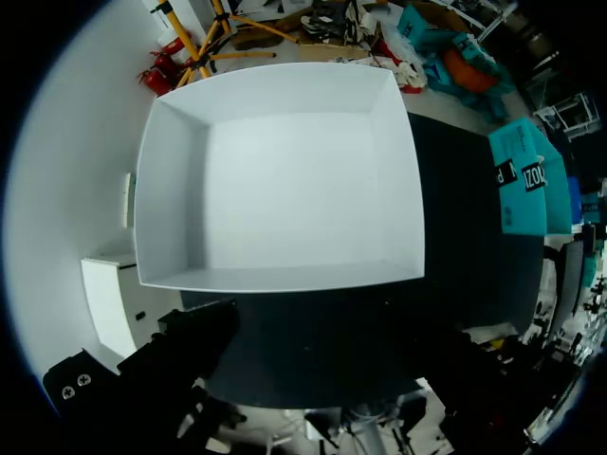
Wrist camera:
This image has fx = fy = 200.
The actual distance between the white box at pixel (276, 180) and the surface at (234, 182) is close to 3.1 inches.
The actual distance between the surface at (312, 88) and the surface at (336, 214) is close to 8.7 inches.
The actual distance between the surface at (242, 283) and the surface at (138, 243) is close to 6.5 inches.
